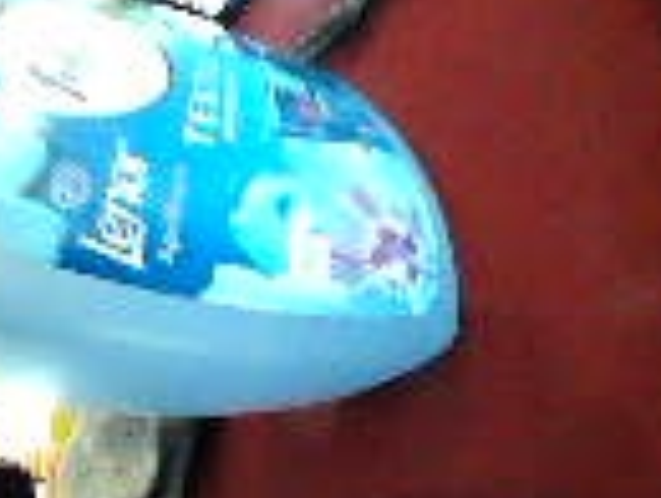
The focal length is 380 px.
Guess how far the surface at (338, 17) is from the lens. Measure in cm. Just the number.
14.6
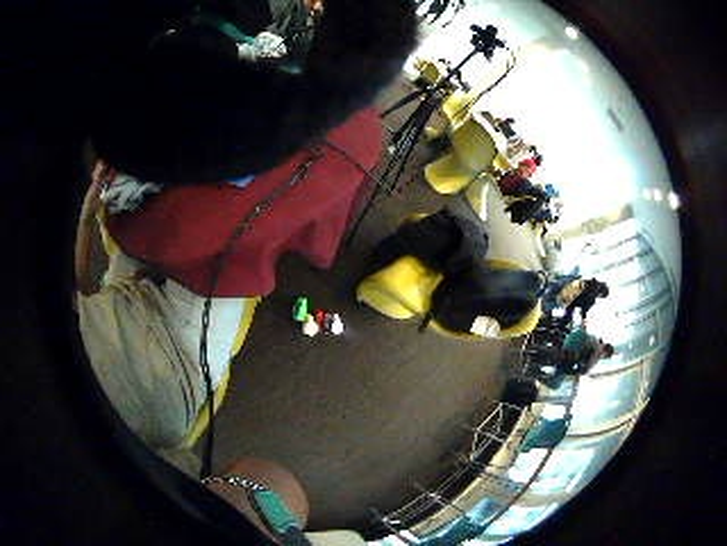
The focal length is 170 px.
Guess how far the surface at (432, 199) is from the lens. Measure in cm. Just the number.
179.7
